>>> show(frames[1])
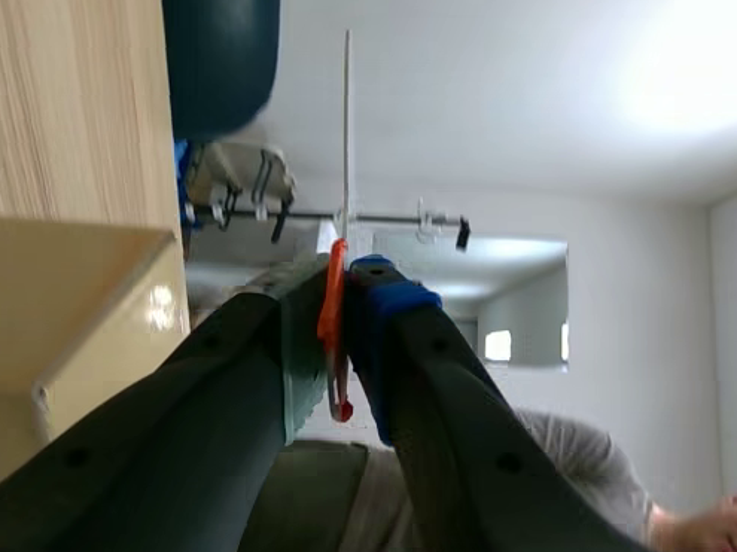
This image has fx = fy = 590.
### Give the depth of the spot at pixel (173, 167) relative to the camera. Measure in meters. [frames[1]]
That's 0.52 m.

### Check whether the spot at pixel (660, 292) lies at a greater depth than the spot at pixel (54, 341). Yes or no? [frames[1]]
Yes

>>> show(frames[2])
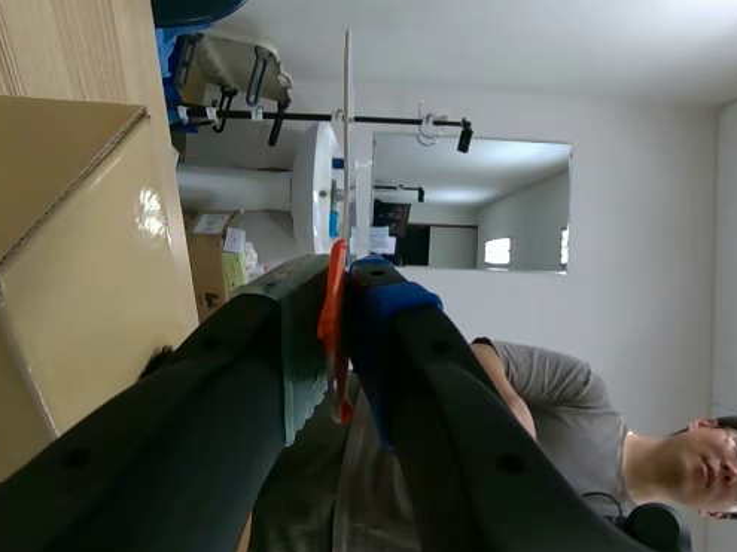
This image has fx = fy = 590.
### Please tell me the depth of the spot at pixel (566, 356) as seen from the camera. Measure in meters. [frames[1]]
I'd estimate 2.44 m.

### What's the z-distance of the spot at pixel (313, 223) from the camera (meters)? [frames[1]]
2.31 m.

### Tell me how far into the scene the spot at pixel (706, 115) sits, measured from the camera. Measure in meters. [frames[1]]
Looks like 1.73 m.

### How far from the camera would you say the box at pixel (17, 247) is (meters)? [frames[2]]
About 0.14 m.

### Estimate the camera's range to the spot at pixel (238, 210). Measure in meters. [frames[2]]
2.37 m, roughly.

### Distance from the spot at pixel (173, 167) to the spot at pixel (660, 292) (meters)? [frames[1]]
Close to 2.41 m.

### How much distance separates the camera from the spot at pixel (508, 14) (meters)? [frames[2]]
I'd estimate 1.79 m.

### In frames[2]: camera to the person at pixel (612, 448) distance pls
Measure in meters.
Around 0.98 m.

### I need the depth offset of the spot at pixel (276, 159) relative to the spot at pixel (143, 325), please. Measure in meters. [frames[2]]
2.23 m farther.

